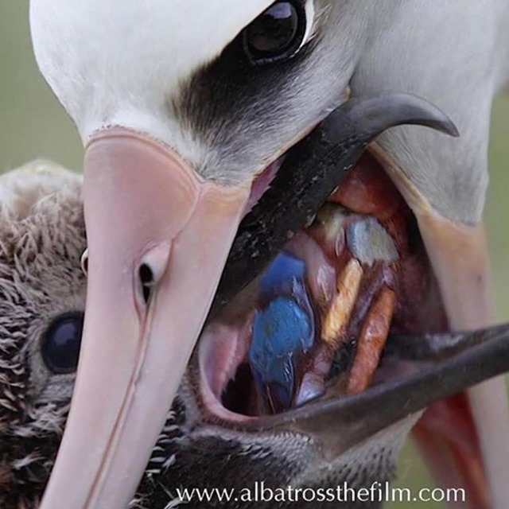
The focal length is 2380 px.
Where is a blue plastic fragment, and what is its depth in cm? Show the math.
Pixel: (281, 332)
Edge pixels: (273, 409), (288, 255)
Size in pixels = √((288 − 273)² + (409 − 255)²) = 155 px
Physical size ≈ 4.3 cm
Depth = focal length × physical size ÷ size in pixels = 2380 × 4.3 ÷ 155 = 66.0 cm
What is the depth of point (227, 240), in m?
0.620
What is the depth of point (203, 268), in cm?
61.2
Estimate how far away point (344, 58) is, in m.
0.646
